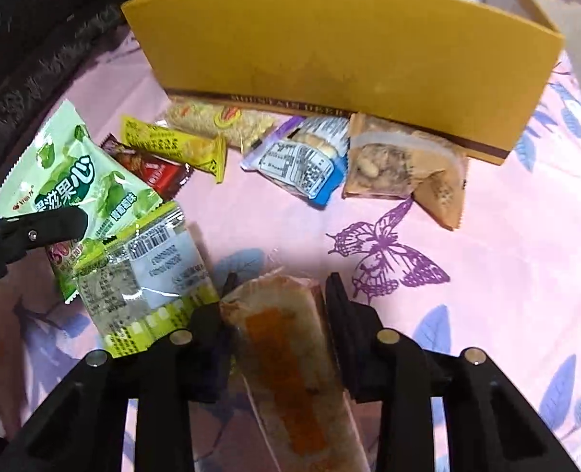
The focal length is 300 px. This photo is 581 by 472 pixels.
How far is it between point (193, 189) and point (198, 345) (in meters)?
0.162

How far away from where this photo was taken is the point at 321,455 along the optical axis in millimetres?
87

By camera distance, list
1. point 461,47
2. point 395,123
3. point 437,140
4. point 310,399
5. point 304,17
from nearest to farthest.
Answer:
point 310,399
point 461,47
point 304,17
point 437,140
point 395,123

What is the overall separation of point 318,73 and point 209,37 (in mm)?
87

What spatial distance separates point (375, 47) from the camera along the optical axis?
142 mm

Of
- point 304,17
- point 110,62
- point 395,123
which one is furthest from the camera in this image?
point 110,62

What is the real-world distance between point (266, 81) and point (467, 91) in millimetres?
145

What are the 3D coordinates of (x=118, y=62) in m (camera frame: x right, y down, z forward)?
(-0.278, -0.271, 0.354)

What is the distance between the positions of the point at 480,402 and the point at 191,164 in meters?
0.225

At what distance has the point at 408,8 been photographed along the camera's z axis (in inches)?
4.32

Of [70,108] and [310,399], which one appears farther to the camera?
[70,108]

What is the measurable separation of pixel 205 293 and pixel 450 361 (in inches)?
4.36

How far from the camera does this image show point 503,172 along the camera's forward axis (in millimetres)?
180

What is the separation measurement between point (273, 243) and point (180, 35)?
178 millimetres

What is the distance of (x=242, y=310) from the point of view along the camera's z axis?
94 millimetres

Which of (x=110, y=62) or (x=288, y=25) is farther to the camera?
(x=110, y=62)

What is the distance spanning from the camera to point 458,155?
17.3 cm

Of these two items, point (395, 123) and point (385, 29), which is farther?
point (395, 123)

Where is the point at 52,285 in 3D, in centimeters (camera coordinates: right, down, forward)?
(-21.4, 5.1, 20.0)

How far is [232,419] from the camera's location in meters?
0.145

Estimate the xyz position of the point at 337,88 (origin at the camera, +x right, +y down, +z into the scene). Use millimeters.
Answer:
(33, -101, 184)

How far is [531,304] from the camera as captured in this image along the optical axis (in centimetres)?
14.0

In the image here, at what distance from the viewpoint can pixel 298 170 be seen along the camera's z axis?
0.185 metres
